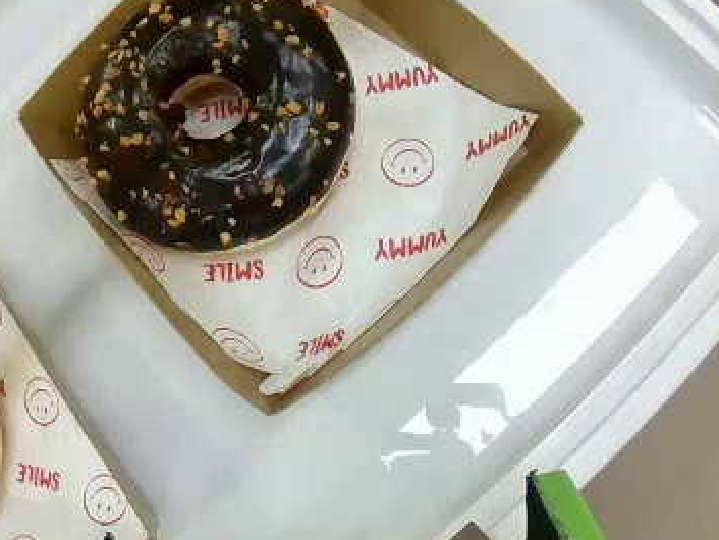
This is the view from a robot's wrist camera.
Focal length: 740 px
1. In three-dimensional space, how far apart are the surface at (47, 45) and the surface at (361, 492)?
Roughly 210 millimeters.
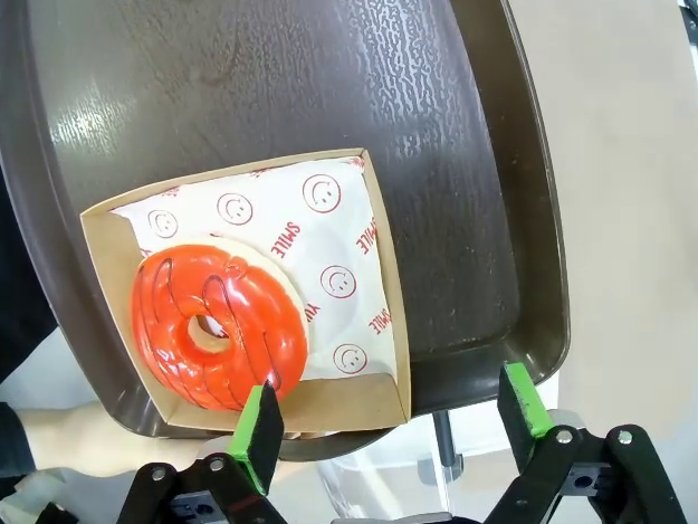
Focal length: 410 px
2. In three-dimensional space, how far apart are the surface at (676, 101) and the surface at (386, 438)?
Roughly 547 millimeters.
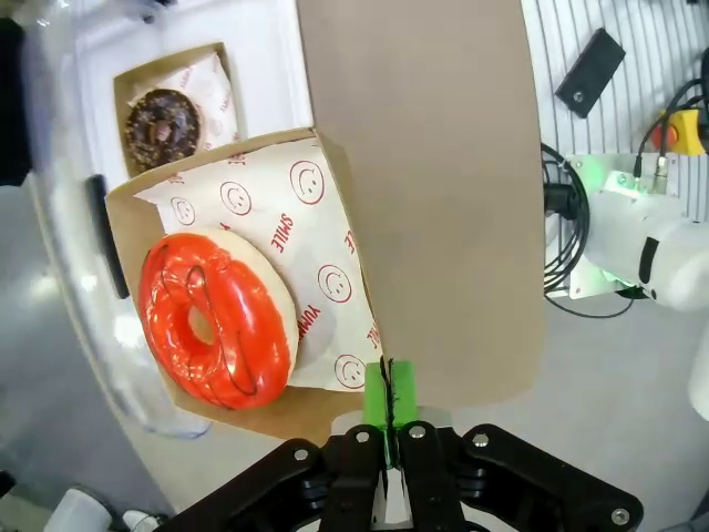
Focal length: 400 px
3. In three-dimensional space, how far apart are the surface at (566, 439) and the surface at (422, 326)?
Roughly 1257 millimeters.
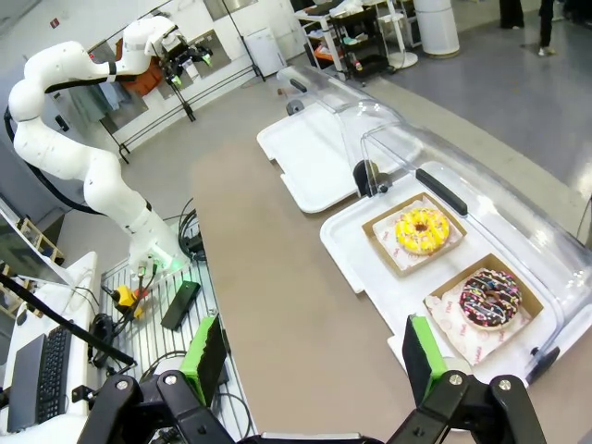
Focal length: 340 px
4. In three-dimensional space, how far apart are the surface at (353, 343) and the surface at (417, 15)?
Roughly 3419 millimeters.
